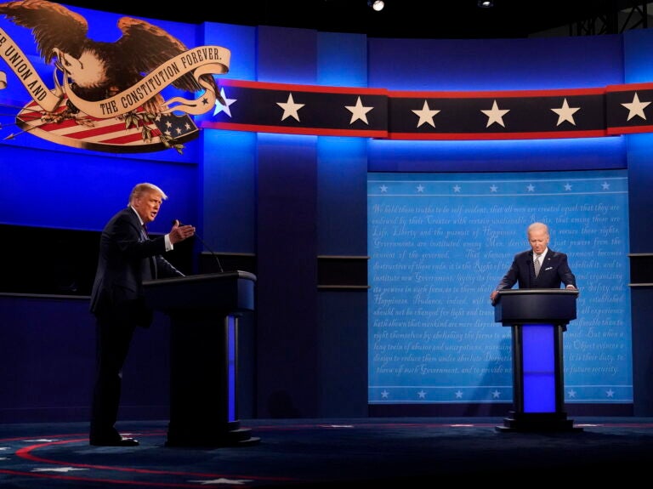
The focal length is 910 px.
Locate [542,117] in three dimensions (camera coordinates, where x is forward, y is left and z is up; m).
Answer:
(8.83, -2.10, 1.24)

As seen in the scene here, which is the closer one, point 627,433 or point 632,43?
point 627,433

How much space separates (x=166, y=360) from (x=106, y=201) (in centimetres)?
155

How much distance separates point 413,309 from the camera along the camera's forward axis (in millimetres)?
8828

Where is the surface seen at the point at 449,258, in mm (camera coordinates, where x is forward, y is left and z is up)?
(8859, -1202, -141)

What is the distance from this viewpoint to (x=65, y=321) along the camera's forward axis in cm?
792

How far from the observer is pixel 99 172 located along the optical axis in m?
8.20

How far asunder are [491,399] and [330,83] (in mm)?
3449

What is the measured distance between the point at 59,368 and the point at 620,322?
17.0 ft

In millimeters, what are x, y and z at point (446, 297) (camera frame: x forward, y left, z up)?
(8828, -1173, -514)

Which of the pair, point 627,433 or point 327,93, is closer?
point 627,433

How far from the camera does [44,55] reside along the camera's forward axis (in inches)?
309

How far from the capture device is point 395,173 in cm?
897

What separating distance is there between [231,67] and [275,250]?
1816mm

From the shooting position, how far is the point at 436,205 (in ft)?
29.2

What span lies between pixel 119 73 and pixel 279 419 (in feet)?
11.3

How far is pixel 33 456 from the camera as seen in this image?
4617 millimetres

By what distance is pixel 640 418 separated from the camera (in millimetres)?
8047

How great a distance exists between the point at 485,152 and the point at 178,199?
305 cm

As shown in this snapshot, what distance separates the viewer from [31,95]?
7711 millimetres

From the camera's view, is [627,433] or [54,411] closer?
[627,433]
